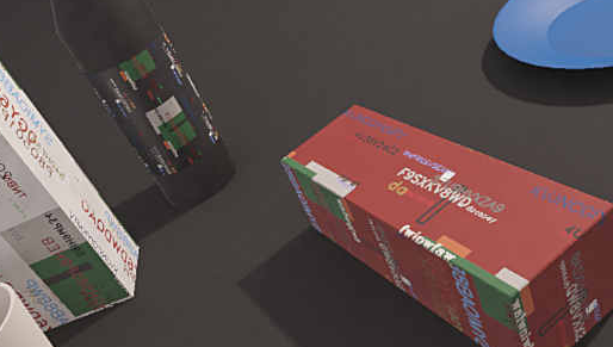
Say the depth of the box at column 464, row 234. [cm] A rough figure will do.
Answer:
33
Say the depth of the point at column 588, row 203. [cm] A rough figure will do.
Answer:
32
Say the depth of the point at column 334, row 237. [cm] A rough figure will do.
Answer:
46
Say the depth of the point at column 505, row 245. [cm] A rough figure will do.
Answer:
32
Say the depth of the point at column 361, row 100. [cm] A rough figure will do.
Answer:
61
Say the depth of the point at column 456, row 172. [cm] A rough figure will do.
Answer:
37
